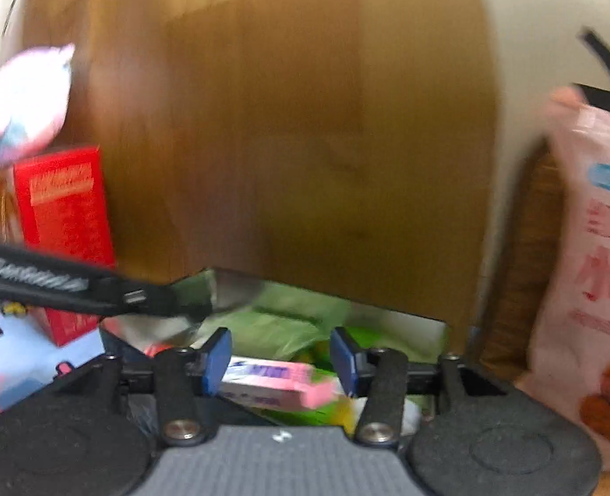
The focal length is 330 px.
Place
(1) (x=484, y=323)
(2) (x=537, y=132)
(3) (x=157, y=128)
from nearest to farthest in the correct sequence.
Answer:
(2) (x=537, y=132)
(1) (x=484, y=323)
(3) (x=157, y=128)

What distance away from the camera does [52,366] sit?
231mm

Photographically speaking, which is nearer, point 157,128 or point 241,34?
point 241,34

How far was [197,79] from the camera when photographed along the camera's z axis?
0.787 ft

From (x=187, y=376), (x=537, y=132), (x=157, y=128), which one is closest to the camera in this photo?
(x=187, y=376)

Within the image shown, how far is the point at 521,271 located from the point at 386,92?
14.5cm

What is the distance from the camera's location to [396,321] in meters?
0.209

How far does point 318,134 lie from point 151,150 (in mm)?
168

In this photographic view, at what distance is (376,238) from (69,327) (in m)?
0.308

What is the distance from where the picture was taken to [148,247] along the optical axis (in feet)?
1.059

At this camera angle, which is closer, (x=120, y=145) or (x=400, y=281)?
(x=400, y=281)

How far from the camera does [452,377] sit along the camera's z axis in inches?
2.97

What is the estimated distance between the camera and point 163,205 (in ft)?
0.976

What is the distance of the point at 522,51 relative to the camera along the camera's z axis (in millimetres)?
140

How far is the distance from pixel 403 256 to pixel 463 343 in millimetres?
86

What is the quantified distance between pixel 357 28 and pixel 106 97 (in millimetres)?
267

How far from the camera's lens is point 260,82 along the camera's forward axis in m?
0.222

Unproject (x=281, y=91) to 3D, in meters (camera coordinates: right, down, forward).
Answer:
(-0.016, -0.113, 0.219)

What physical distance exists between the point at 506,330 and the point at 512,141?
0.413 feet

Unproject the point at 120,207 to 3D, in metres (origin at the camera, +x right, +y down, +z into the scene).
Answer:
(-0.204, -0.047, 0.322)

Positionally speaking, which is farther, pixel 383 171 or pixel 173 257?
pixel 173 257

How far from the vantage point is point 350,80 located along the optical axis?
0.648 feet

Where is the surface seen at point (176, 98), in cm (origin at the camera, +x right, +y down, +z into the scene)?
(-11.1, -13.3, 25.3)
